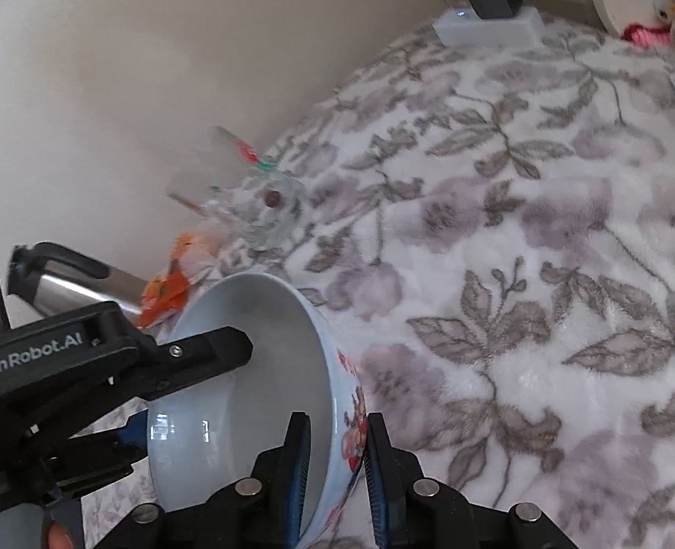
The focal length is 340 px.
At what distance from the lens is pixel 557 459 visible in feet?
0.37

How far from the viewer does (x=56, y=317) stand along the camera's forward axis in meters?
0.07

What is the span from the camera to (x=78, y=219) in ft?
1.45

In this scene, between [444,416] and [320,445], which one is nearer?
[320,445]

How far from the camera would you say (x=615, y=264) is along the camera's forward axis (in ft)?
0.43

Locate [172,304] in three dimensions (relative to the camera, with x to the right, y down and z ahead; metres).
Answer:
(-0.216, 0.033, 0.407)

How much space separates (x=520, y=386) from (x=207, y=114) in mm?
485

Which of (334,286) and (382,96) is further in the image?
(382,96)

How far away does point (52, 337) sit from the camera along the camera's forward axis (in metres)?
0.06

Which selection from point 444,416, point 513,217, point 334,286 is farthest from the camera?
point 334,286

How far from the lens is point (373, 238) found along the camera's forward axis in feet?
0.80

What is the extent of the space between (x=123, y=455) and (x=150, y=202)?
0.45 m

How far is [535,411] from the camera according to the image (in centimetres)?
13.0

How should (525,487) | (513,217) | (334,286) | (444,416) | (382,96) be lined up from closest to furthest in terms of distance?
(525,487)
(444,416)
(513,217)
(334,286)
(382,96)

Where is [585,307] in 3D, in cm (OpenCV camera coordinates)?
(12.2, 1.1, 13.4)

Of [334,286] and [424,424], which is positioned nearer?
[424,424]

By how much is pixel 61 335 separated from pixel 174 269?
362mm

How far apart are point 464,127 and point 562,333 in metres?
0.18

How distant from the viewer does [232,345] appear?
132mm

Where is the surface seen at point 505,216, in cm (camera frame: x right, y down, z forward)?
(10.0, -3.8, 18.4)

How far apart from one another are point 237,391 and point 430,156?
0.704ft

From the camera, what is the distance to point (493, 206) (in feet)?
0.62

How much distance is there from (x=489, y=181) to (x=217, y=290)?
6.94 inches
